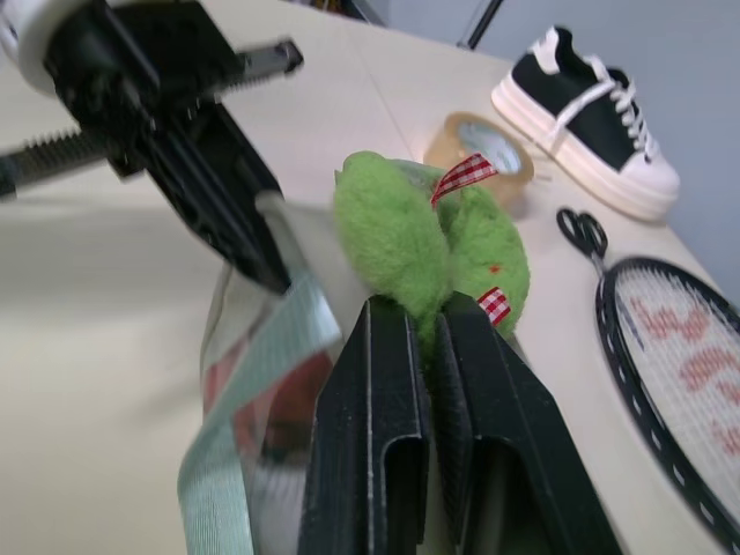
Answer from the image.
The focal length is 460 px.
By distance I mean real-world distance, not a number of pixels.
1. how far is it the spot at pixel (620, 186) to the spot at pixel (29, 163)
I'd say 0.558 meters.
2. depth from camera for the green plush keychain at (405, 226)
Around 0.089 meters.
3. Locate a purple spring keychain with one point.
This image doesn't seem to have a purple spring keychain in it.
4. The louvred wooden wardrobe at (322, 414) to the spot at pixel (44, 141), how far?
I don't see any louvred wooden wardrobe in this image.
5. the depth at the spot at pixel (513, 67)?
It's roughly 0.563 meters from the lens.
